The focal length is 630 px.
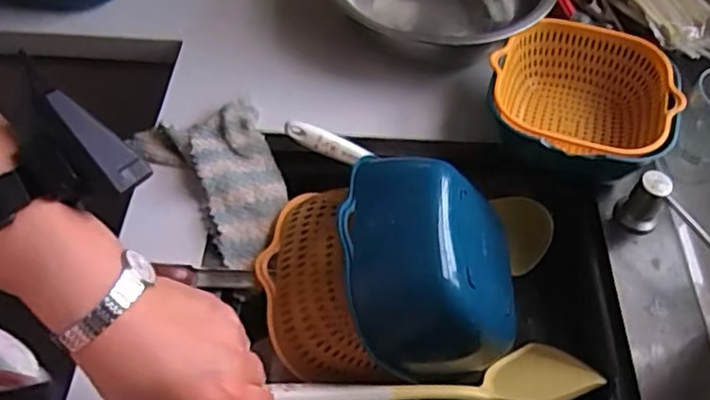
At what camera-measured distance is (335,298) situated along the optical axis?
1.750 ft

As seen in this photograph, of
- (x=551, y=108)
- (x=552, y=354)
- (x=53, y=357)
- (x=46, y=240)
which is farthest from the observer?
(x=551, y=108)

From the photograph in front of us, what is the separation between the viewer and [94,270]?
0.352 metres

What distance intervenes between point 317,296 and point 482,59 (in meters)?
0.338

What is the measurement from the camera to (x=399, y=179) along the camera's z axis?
54.6cm

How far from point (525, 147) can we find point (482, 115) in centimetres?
6.9

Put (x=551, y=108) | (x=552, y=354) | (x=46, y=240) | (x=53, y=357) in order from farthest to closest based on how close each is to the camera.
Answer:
(x=551, y=108), (x=552, y=354), (x=53, y=357), (x=46, y=240)

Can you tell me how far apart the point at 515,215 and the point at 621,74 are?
0.195 m

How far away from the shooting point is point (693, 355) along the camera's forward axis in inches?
22.21

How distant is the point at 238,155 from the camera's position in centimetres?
64.0

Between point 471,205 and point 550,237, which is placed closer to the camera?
point 471,205

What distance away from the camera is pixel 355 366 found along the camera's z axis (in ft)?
1.822

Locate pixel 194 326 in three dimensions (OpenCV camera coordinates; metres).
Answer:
(-0.093, 0.073, 0.389)

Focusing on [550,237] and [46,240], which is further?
[550,237]

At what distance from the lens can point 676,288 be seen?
590mm

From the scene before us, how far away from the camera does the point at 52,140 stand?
0.354 meters

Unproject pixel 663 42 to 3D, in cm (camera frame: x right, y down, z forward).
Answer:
(33.4, -16.9, 64.7)

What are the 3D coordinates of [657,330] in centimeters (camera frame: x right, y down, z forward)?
(27.0, 11.4, 56.1)

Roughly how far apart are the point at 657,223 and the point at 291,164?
0.377 m

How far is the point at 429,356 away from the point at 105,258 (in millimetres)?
303

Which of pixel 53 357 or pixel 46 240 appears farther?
pixel 53 357

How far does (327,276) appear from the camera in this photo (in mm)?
546

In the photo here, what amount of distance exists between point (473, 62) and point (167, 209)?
369mm
